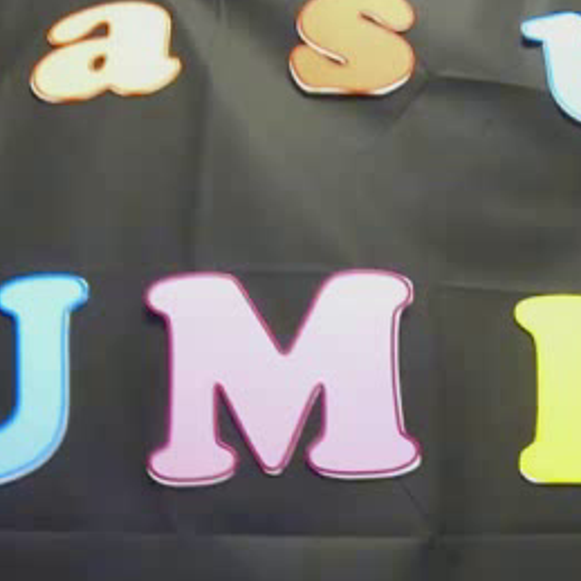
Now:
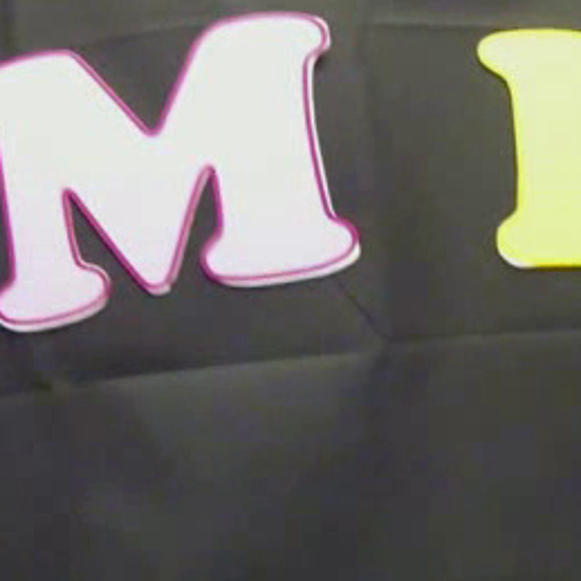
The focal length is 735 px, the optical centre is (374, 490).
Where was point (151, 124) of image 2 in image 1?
[284, 345]
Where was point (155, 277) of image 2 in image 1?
[272, 461]
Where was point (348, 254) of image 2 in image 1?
[412, 463]
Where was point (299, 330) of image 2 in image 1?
[371, 517]
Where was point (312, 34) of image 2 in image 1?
[401, 291]
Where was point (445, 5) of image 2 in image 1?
[495, 272]
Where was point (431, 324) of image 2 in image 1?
[467, 522]
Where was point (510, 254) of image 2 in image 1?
[528, 473]
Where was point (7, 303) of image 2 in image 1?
[159, 463]
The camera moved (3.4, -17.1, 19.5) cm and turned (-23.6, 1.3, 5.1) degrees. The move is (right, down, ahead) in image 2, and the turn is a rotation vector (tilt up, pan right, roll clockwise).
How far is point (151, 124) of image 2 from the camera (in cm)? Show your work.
Match in image 1: (284, 345)
Lens distortion: too large to triangulate
Depth by eye ≈ 56.4 cm
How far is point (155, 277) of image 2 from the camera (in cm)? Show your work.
Match in image 1: (272, 461)
Lens distortion: too large to triangulate
Depth by eye ≈ 63.2 cm
